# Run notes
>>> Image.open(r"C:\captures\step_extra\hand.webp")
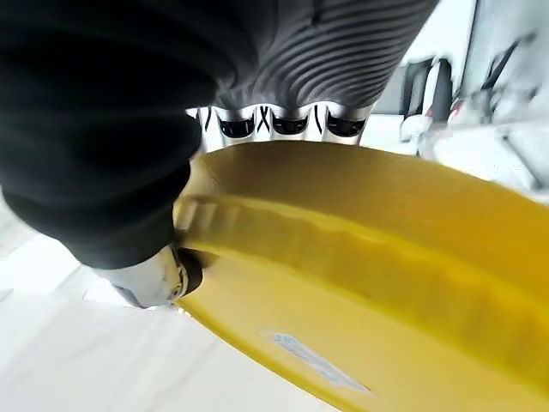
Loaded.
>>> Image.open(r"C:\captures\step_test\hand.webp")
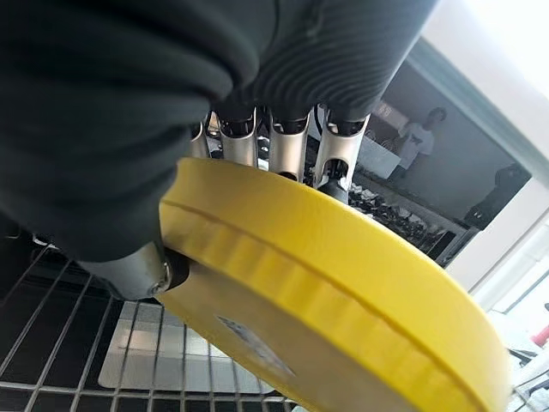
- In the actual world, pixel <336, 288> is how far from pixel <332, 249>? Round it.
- 1 cm.
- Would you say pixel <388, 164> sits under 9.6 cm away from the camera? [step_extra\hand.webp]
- Yes.
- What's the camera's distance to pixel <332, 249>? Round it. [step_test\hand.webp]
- 8 cm.
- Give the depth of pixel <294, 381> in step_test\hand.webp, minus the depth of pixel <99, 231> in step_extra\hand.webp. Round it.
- 8 cm.
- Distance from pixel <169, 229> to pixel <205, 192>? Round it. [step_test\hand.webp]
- 2 cm.
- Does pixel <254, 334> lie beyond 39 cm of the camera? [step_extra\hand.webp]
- No.
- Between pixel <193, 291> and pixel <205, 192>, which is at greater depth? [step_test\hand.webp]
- Pixel <193, 291>.
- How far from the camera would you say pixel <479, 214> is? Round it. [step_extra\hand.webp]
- 6 cm.
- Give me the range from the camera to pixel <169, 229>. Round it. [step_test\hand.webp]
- 9 cm.
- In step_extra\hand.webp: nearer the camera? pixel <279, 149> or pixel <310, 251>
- Pixel <310, 251>.
